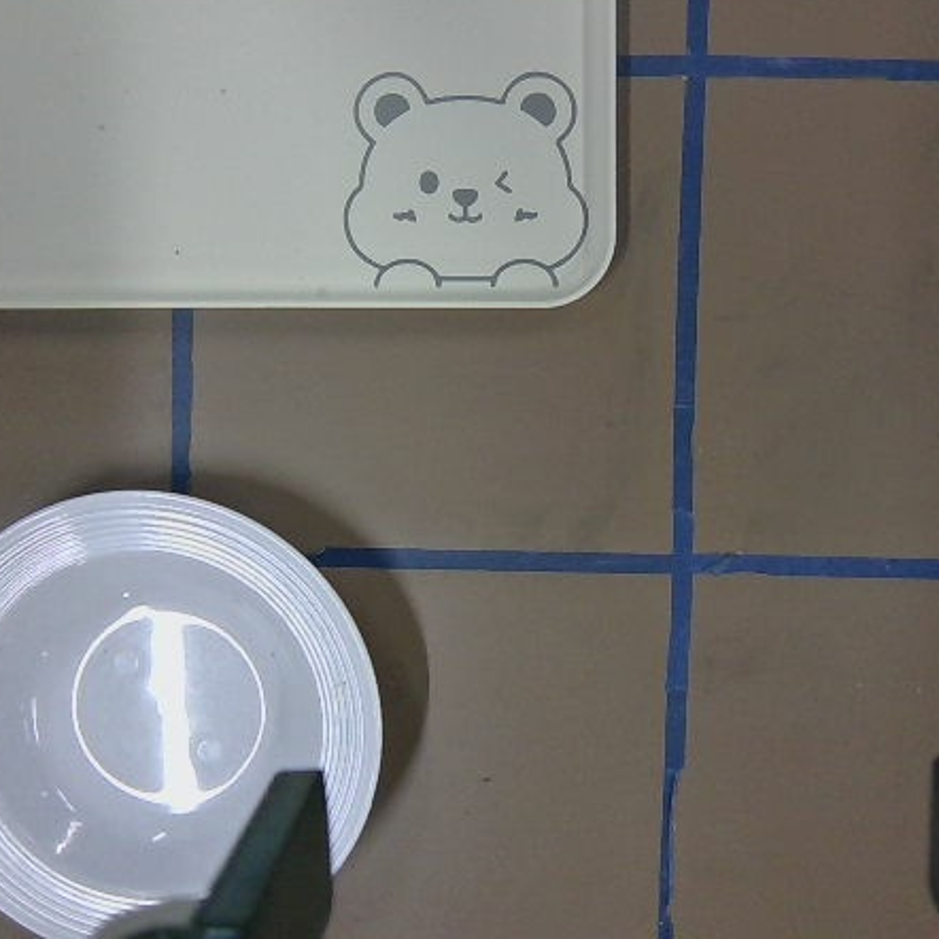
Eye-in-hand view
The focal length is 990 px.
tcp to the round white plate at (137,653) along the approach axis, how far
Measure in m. The approach depth from the fingertips to the round white plate is about 0.310 m.
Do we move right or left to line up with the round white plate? In this image, the round white plate sits on the gripper's left.
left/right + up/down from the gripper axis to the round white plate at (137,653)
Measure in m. Aligning the claw with the round white plate at (137,653) in the tool frame takes 0.213 m left and 0.086 m down.
